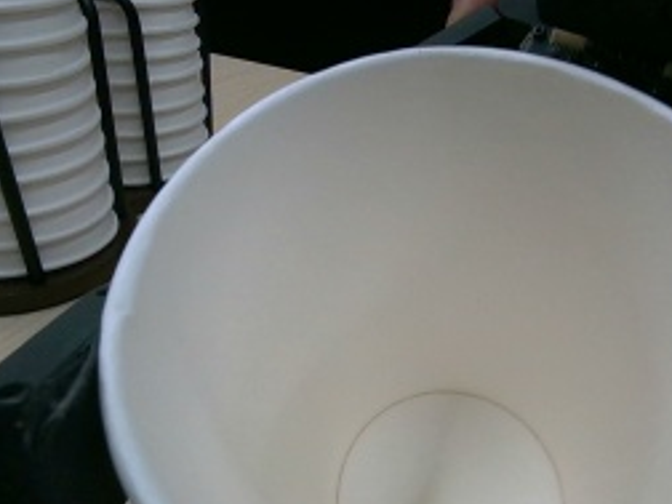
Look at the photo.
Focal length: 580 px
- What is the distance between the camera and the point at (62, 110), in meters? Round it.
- 0.26 m
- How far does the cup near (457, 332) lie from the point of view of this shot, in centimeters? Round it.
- 11 cm
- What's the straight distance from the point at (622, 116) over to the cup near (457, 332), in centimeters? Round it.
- 5 cm
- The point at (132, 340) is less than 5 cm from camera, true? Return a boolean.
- false
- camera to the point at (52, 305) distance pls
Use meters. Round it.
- 0.28 m
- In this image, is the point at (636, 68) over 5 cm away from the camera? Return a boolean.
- true
